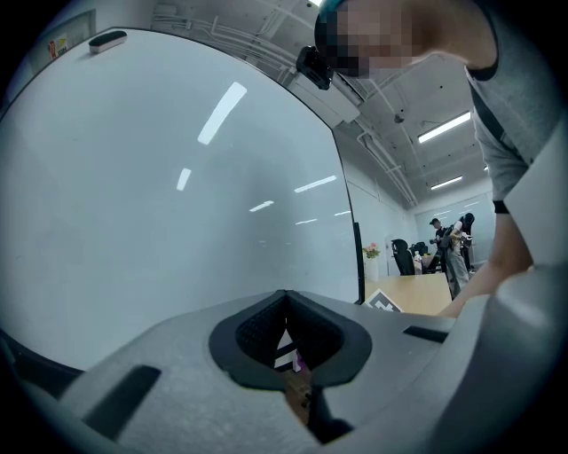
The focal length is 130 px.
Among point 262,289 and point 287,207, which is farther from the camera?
point 287,207

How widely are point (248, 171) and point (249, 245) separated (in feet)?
0.451

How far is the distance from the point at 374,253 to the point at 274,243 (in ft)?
3.774

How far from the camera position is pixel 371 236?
2.038 metres

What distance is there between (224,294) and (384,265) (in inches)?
113.68

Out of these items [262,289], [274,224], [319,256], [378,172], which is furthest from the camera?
[378,172]

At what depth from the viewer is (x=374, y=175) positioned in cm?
277.7

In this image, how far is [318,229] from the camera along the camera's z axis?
0.345 metres

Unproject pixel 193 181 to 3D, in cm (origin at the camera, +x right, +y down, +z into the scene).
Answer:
(-13.2, -6.4, 17.2)

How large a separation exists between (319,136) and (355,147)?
2.802 meters

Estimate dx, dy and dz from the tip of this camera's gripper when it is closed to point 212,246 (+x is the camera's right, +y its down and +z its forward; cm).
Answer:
(-10.7, -2.3, 6.6)

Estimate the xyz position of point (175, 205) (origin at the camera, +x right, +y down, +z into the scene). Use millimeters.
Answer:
(-144, -26, 152)

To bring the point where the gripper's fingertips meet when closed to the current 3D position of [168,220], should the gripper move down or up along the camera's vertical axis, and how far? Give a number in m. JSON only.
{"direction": "up", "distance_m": 0.059}

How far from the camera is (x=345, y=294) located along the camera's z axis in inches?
14.85

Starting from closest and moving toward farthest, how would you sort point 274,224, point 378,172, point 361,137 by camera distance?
point 274,224 < point 361,137 < point 378,172

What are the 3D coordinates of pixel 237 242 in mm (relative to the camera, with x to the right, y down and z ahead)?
(-70, 28, 201)

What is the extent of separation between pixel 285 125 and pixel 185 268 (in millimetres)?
439

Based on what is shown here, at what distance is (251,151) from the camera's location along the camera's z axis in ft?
0.833

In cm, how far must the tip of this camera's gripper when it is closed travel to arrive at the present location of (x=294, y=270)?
15.9

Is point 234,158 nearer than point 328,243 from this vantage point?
Yes

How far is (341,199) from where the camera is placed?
1.598 feet

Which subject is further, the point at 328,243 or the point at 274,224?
the point at 328,243

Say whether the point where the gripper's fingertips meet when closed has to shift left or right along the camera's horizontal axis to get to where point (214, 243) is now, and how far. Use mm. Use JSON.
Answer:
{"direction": "left", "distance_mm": 105}

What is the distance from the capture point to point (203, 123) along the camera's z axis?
0.192 metres

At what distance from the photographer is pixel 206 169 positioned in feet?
0.616

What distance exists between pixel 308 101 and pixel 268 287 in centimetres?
206.3

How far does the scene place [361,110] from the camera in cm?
193.0
